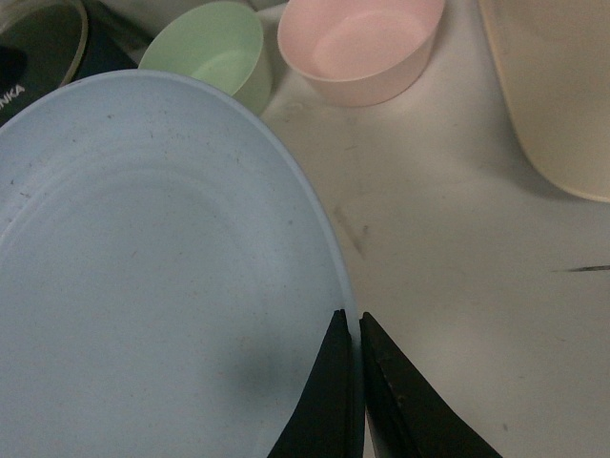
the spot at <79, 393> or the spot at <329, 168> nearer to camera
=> spot at <79, 393>
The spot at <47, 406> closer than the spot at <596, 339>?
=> Yes.
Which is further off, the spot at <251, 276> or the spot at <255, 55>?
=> spot at <255, 55>
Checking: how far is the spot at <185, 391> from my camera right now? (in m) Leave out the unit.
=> 0.130
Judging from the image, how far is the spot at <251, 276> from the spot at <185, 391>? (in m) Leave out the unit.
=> 0.046
